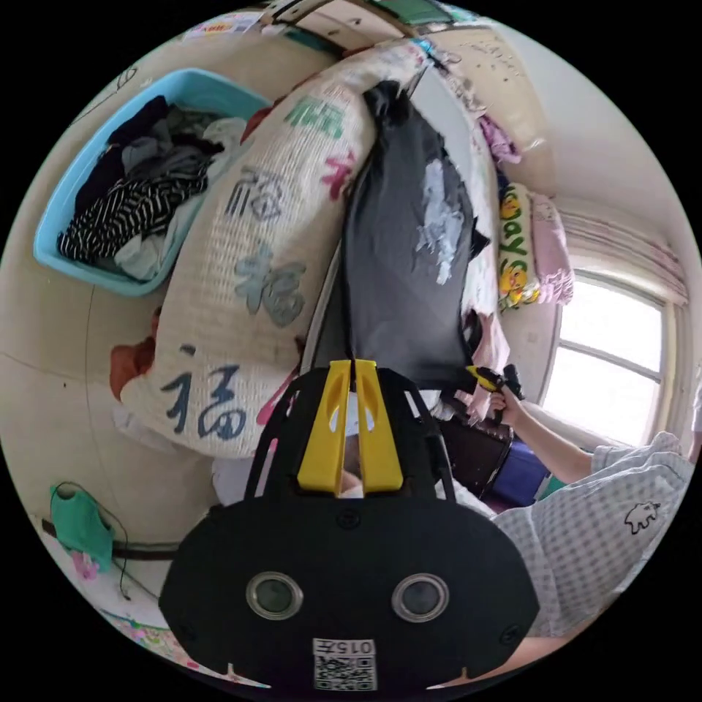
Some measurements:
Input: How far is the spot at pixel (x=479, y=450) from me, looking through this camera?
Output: 115.6 cm.
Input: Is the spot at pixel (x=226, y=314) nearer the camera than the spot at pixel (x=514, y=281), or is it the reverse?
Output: The spot at pixel (x=226, y=314).
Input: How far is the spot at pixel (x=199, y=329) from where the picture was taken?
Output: 18.3 cm.
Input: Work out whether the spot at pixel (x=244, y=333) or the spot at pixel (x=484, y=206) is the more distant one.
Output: The spot at pixel (x=484, y=206).
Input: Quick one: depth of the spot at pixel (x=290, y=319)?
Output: 24.9 cm.
